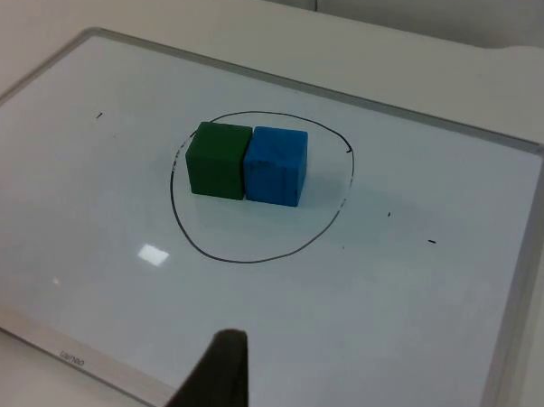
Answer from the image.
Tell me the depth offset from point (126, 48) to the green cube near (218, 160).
-0.226 m

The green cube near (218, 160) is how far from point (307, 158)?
0.110 m

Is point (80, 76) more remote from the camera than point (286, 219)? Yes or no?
yes

